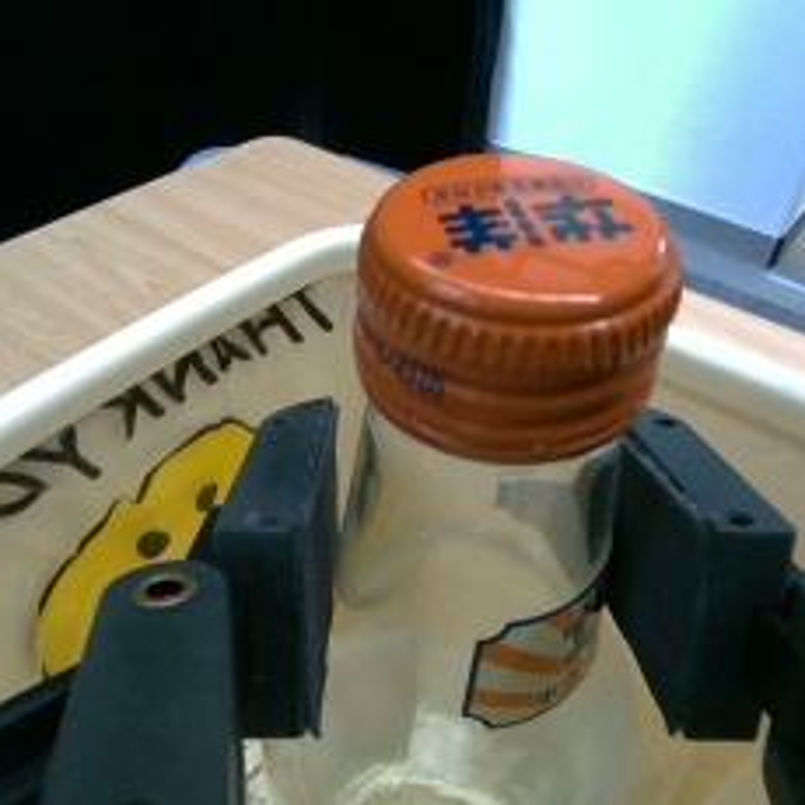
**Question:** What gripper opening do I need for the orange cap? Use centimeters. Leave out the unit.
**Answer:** 2.8

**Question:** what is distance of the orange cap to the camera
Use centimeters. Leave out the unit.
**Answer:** 6.7

